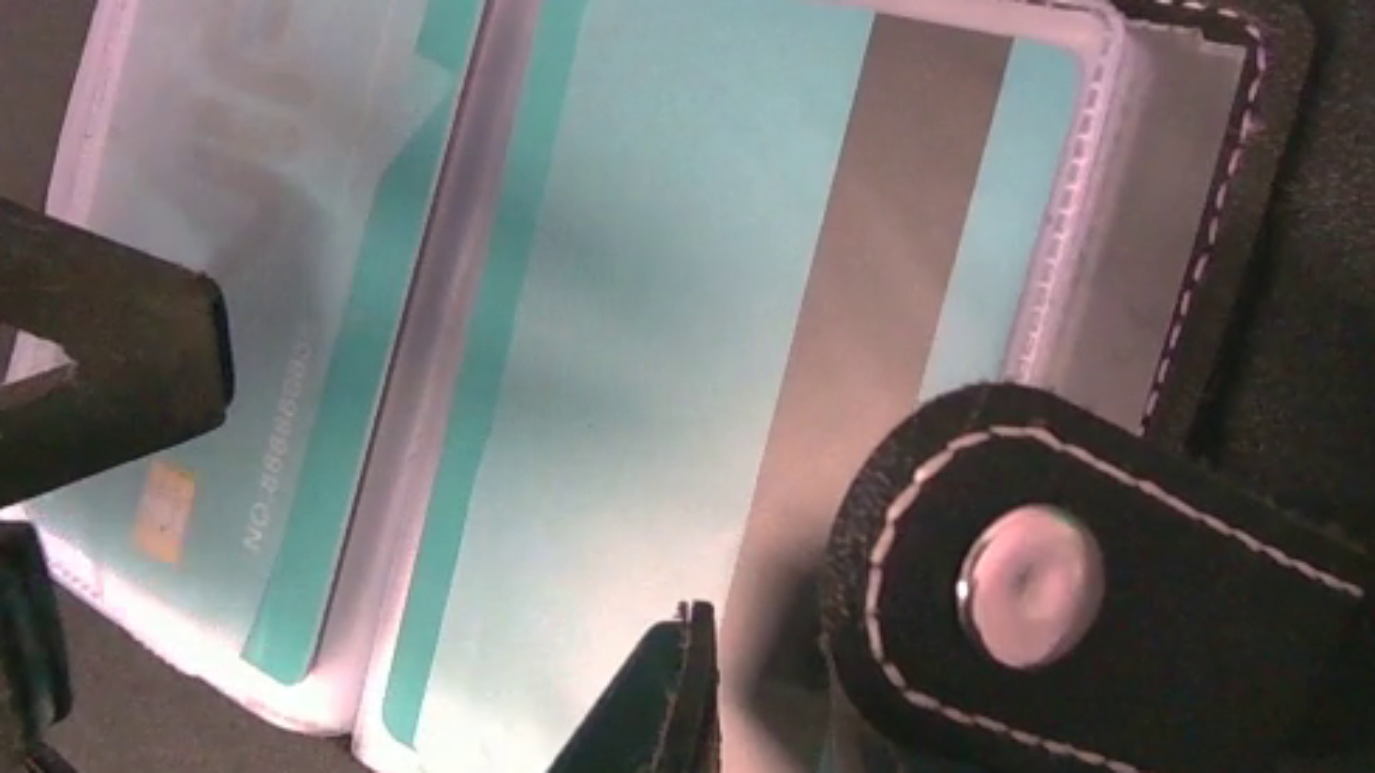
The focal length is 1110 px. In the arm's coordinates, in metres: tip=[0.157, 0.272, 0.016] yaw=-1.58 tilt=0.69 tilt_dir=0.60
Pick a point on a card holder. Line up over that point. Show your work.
Card holder: at (1179, 181)
Spot straight below the gripper: (783, 675)
Gap right in the picture ≈ 0.034 m
Gap up in the picture ≈ 0.041 m
Picture right, in the arm's axes = (cos(yaw), sin(yaw)) = (cos(-1.58), sin(-1.58)) = (-0.009, -1.000)
Picture up, in the arm's axes = (-sin(yaw), cos(yaw)) = (1.000, -0.009)
Move = gap right × picture right + gap up × picture up = 0.034 × (-0.009, -1.000) + 0.041 × (1.000, -0.009) = (0.041, -0.034) m
Goal = tip + move = (0.157, 0.272) + (0.041, -0.034) = (0.198, 0.238) m
Distance to move = √(0.041² + (-0.034)²) = 0.053 m
Lined up before the move (within 0.02 m)? 0.053 ≥ 0.02, so no
